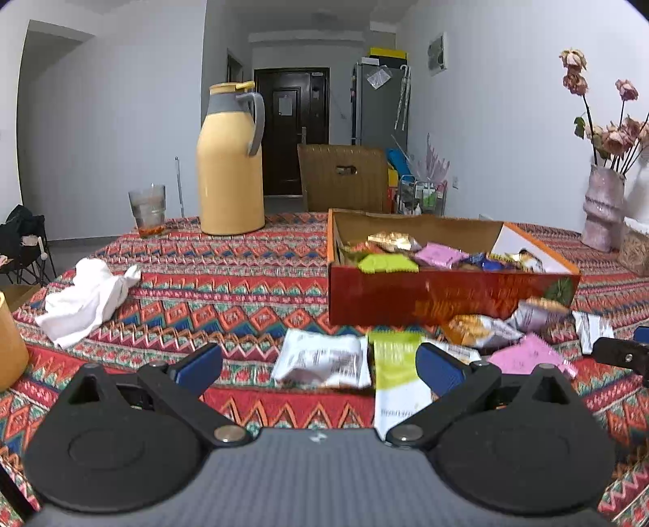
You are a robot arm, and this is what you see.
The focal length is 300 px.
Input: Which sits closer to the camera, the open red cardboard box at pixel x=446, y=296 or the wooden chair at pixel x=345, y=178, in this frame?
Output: open red cardboard box
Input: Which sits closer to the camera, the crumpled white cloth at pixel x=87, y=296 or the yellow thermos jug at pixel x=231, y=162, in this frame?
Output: crumpled white cloth
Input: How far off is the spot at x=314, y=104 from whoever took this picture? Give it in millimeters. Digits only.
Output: 4283
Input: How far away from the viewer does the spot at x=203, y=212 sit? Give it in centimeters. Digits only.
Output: 58.6
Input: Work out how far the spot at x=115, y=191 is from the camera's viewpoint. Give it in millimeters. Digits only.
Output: 2534
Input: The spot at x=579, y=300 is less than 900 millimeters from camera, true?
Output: yep
